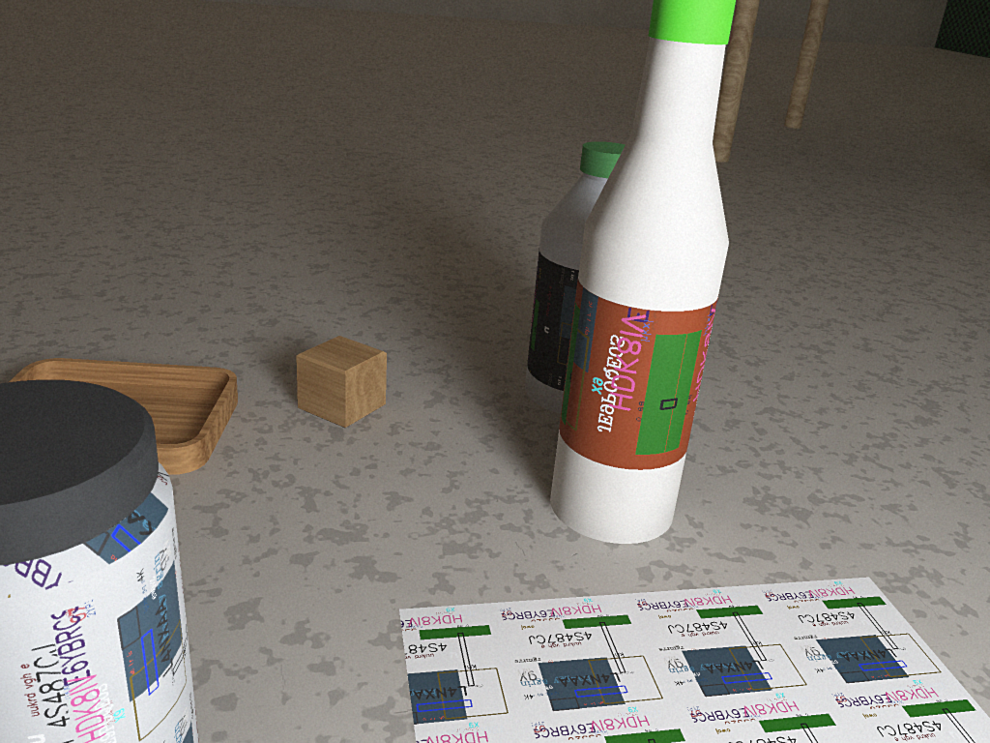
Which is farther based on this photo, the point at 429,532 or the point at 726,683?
the point at 429,532

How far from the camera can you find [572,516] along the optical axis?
0.403 metres

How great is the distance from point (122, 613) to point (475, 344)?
0.394 m

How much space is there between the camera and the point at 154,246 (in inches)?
27.80

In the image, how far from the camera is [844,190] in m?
1.080

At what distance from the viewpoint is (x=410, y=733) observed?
0.294m

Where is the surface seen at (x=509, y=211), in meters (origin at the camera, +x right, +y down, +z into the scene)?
(0.015, -0.161, 0.878)

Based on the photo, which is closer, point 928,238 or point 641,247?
point 641,247

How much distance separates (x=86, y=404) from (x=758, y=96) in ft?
5.890

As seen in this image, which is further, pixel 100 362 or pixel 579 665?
pixel 100 362

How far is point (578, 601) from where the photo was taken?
0.361m

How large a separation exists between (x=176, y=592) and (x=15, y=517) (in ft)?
0.182

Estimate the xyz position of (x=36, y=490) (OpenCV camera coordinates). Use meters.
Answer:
(-0.096, 0.025, 0.183)

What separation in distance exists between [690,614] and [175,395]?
0.983 feet

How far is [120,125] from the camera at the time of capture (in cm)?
109.4

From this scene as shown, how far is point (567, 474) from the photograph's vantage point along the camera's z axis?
39.9cm

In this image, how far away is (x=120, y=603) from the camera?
0.200 metres

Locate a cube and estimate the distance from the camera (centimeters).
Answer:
[341, 380], 45.9 centimeters
